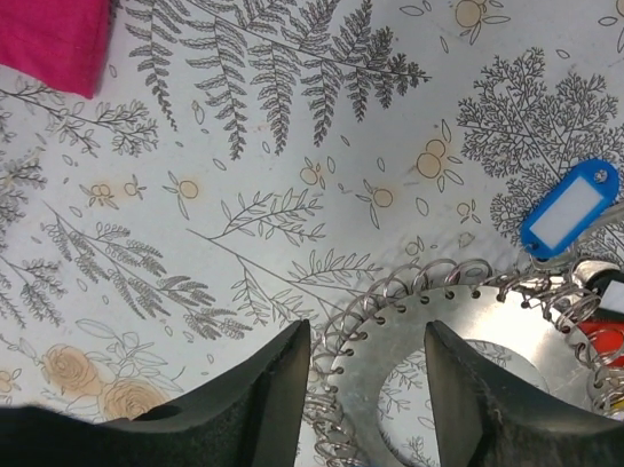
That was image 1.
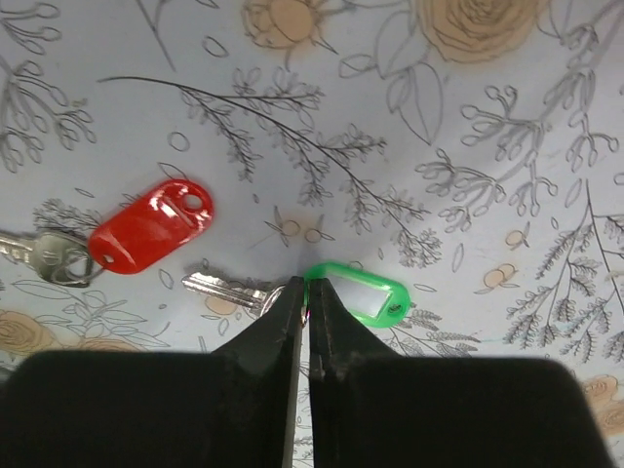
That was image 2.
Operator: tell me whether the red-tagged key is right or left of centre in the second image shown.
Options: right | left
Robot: left
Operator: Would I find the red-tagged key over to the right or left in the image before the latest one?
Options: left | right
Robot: right
